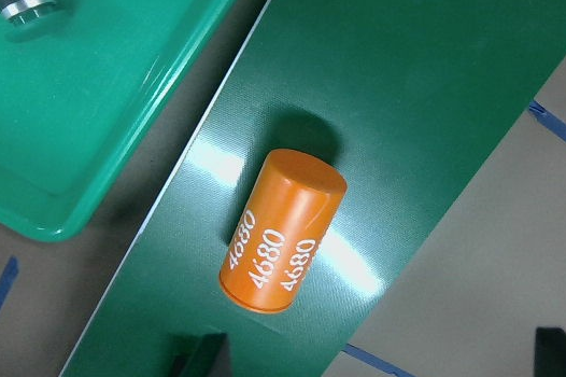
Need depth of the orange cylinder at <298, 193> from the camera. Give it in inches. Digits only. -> 9
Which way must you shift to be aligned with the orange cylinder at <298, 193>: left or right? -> left
